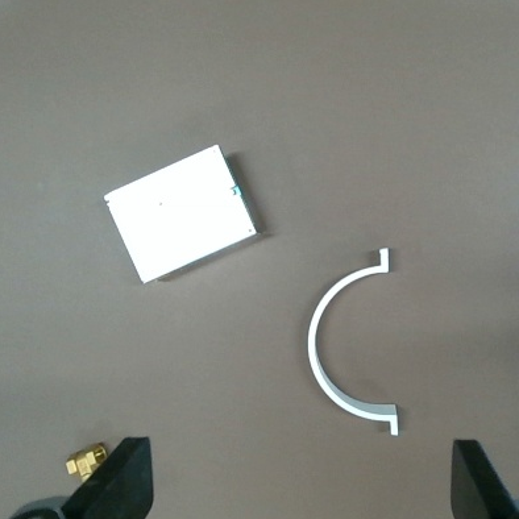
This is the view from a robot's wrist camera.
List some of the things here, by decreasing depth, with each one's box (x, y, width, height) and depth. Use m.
1. brass fitting: [66, 443, 42, 39]; 0.556 m
2. white curved plastic bracket: [307, 248, 92, 188]; 0.549 m
3. white box: [104, 145, 153, 138]; 0.520 m

